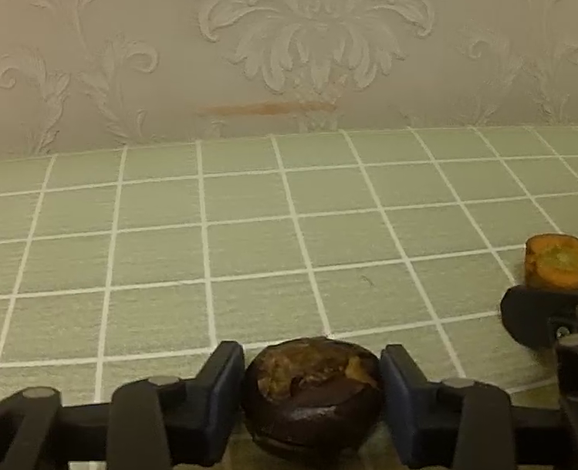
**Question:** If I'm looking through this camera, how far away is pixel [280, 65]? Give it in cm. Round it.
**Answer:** 31 centimeters

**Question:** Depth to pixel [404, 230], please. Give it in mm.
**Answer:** 236 millimeters

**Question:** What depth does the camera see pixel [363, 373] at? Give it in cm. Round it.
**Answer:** 14 centimeters

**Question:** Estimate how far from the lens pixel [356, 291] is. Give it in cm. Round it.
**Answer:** 21 centimeters

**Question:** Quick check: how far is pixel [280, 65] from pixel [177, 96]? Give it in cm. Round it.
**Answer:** 6 centimeters

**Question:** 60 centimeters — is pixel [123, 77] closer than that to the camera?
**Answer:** yes

